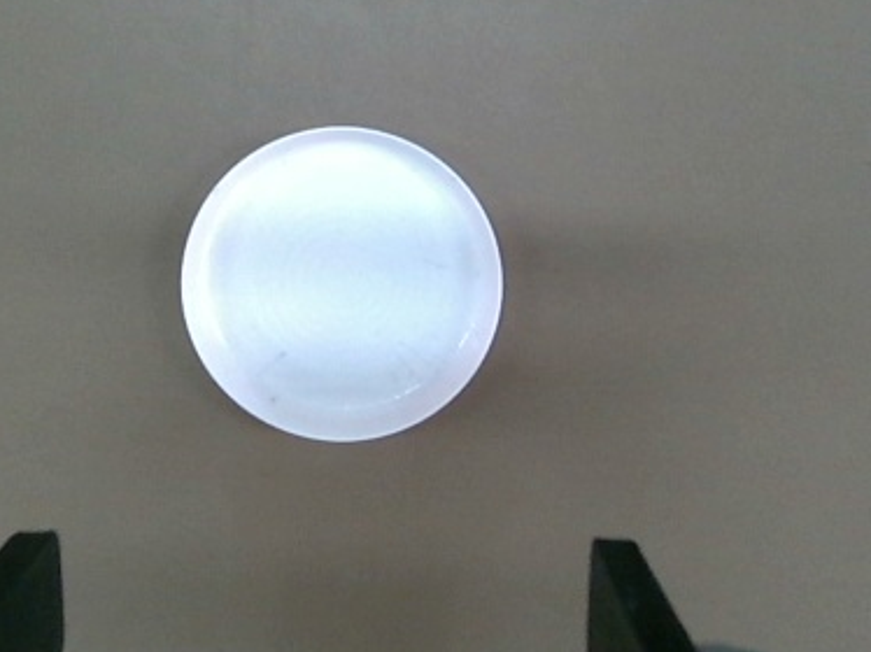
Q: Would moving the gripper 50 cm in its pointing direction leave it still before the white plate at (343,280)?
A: no
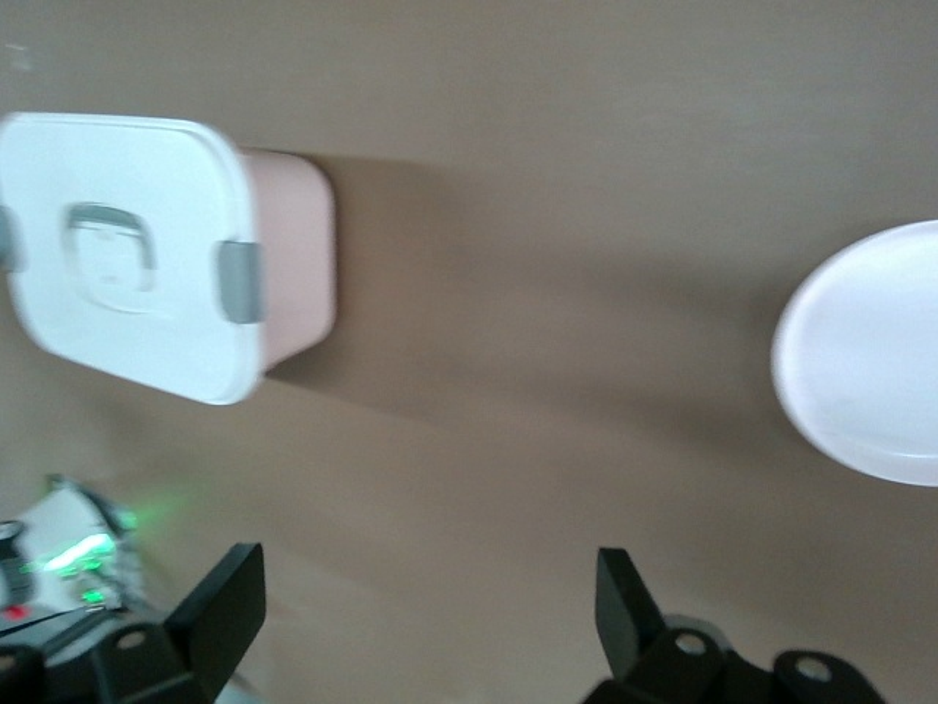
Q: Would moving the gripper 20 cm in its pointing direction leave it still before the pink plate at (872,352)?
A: yes
